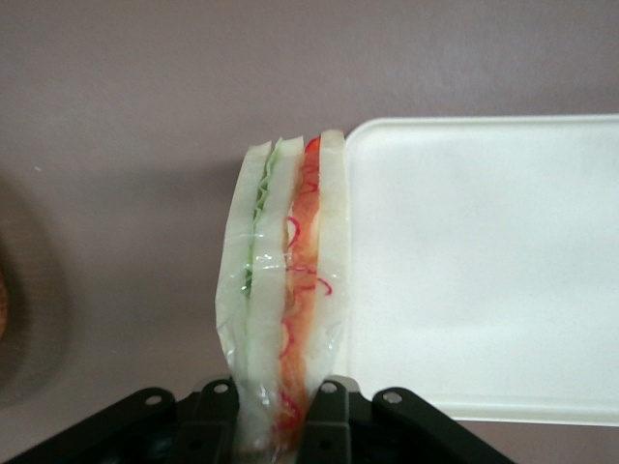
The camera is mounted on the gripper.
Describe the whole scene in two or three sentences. A black gripper at the bottom of the view holds a sandwich in clear wrapping, with green and red-orange fillings between white layers. To its right is an empty white tray with rounded corners, and part of a brownish round shape shows at the left edge. Everything is set against a plain greyish-brown surface.
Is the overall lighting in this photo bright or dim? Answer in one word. Dim
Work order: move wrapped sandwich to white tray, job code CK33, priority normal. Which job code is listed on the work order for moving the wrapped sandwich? Job code CK33
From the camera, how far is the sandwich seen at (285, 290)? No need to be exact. 5 inches.
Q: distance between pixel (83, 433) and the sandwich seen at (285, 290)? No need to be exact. 3 inches.
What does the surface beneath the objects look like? It is a plain, smooth, greyish-brown surface.
